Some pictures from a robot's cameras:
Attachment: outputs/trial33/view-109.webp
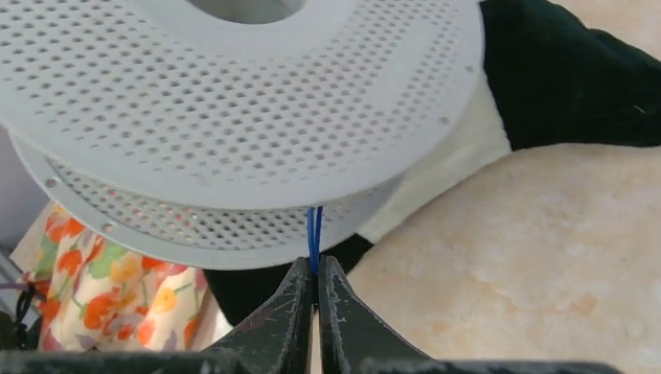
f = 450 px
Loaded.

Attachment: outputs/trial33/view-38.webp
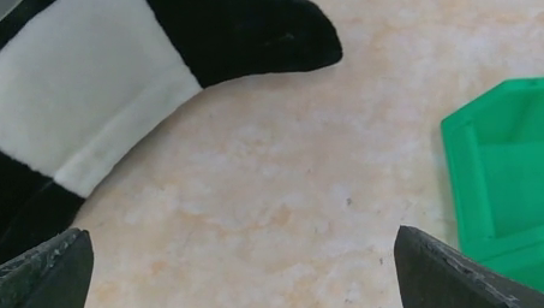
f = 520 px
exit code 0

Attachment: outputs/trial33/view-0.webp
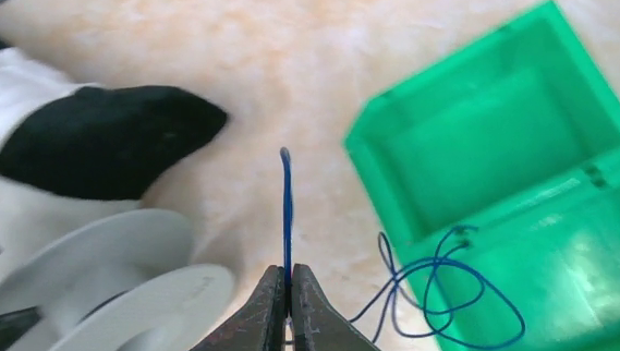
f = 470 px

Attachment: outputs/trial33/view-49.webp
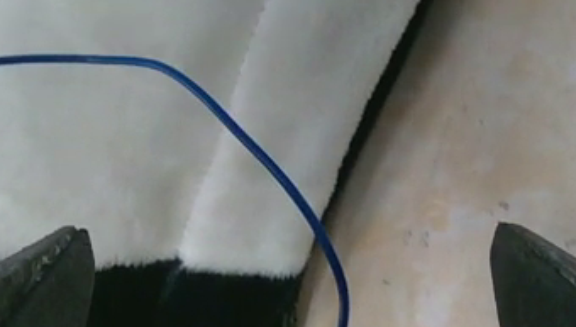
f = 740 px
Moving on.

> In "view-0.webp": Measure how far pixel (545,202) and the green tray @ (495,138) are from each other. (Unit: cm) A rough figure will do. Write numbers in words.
Ten centimetres
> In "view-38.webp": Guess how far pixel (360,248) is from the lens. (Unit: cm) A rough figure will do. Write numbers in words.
Forty-two centimetres
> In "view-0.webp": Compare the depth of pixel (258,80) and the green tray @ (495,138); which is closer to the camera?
The green tray @ (495,138)
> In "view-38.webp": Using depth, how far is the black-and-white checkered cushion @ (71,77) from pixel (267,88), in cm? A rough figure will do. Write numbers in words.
Nineteen centimetres
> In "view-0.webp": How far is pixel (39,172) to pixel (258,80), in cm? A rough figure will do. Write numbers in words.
Twenty-two centimetres
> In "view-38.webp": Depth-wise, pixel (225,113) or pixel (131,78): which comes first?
Pixel (131,78)
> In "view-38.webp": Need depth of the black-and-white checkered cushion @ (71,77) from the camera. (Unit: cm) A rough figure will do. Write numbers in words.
Thirty-eight centimetres
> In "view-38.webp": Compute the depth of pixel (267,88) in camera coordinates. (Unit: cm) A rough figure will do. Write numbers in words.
Fifty-one centimetres
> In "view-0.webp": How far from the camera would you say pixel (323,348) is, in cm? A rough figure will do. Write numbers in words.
Eight centimetres
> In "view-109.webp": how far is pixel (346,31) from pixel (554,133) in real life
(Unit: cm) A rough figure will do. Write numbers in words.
Twenty-four centimetres
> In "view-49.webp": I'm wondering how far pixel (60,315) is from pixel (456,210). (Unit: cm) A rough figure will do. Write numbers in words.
Twelve centimetres
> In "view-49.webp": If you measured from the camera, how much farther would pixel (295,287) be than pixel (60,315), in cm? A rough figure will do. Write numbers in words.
Ten centimetres
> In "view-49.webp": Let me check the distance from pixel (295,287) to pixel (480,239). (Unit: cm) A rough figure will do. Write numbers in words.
Six centimetres
